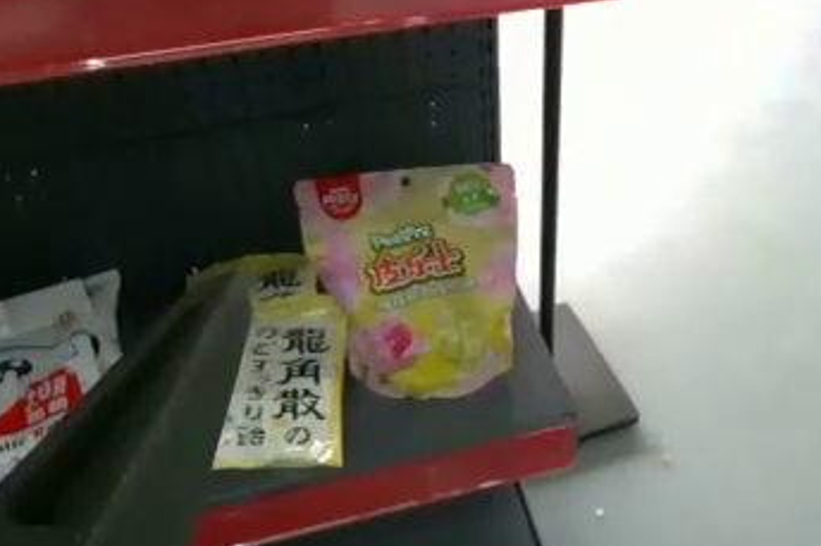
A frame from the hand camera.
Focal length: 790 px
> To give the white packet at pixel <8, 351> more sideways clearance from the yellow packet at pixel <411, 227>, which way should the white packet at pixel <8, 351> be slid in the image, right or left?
left
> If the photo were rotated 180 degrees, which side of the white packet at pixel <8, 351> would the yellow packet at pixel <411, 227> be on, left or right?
left
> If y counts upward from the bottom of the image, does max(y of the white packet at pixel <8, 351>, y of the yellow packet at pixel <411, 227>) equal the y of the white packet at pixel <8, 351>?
no
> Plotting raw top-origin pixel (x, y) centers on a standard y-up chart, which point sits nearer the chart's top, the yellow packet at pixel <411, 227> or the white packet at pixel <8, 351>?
the white packet
